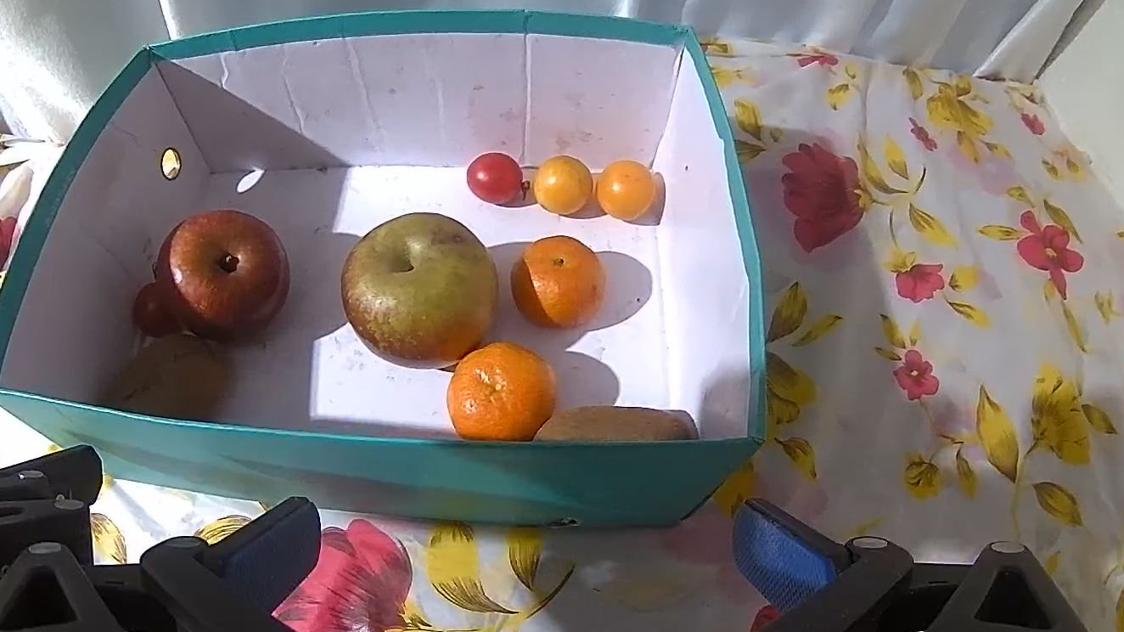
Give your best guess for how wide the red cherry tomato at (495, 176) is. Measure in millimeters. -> 31 millimeters.
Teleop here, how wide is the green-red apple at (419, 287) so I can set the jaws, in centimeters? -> 6.7 centimeters.
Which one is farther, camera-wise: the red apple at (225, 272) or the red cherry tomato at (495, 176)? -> The red cherry tomato.
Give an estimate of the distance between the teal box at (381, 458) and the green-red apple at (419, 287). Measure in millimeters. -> 89 millimeters.
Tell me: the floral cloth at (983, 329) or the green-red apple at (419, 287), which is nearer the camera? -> The green-red apple.
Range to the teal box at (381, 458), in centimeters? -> 18.5 centimeters.
